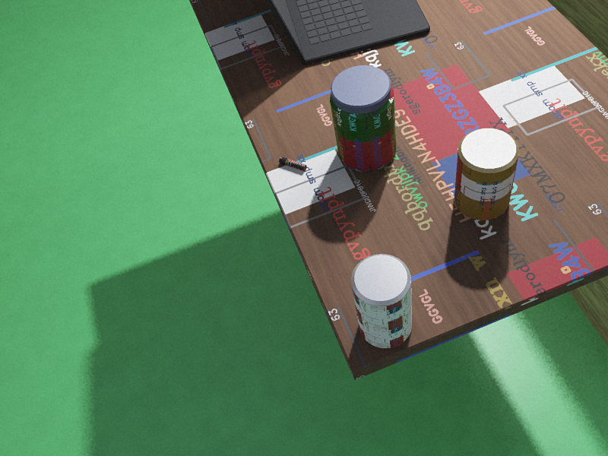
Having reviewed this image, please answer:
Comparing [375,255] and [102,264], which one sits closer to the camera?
[375,255]

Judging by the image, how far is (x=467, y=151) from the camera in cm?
78.6

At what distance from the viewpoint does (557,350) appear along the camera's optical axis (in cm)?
161.9

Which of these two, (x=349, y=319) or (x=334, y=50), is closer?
(x=349, y=319)

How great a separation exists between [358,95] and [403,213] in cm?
17.7

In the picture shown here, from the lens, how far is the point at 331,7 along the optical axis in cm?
114.3

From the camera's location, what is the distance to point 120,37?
8.694ft

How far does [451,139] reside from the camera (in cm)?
94.3

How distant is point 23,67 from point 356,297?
2.421 meters

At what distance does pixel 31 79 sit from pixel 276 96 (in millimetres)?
1910

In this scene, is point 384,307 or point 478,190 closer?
point 384,307

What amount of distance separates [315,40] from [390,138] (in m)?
0.306

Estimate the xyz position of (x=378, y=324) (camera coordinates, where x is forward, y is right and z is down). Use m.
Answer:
(0.713, 0.085, 0.109)

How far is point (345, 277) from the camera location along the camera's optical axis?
0.838 meters

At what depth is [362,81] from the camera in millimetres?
846

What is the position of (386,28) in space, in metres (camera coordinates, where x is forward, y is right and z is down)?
(1.089, 0.143, -0.347)

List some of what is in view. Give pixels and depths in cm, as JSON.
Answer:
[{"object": "jar", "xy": [363, 118], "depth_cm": 83.4}, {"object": "battery", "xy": [292, 163], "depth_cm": 95.0}, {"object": "can", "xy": [485, 173], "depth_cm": 76.9}]

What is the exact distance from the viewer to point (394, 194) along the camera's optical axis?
0.901 metres
